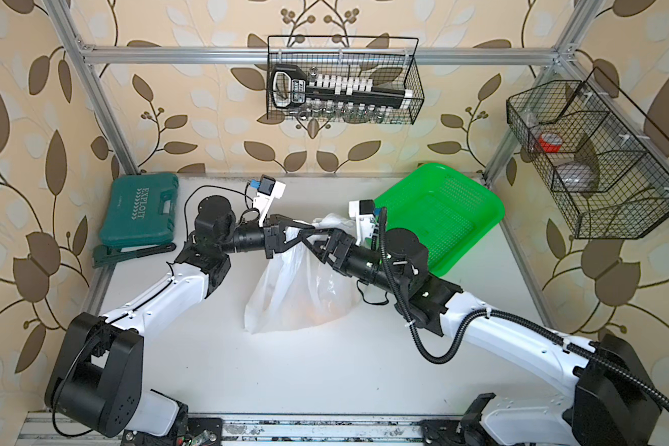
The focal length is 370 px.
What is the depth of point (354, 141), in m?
1.17
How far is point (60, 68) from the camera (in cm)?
89.9
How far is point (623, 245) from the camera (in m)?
0.78
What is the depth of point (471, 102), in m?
1.07
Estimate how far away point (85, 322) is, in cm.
45.9
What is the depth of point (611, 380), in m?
0.47
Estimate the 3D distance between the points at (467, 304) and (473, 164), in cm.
81.0
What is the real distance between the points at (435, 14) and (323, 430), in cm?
96.2
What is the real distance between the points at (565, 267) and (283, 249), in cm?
75.1
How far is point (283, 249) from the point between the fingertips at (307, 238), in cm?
5.7
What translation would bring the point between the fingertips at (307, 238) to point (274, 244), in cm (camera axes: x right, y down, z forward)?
-6.2, 0.7, -6.5
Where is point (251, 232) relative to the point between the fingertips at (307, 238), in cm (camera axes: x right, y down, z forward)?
-10.6, -1.4, -4.8
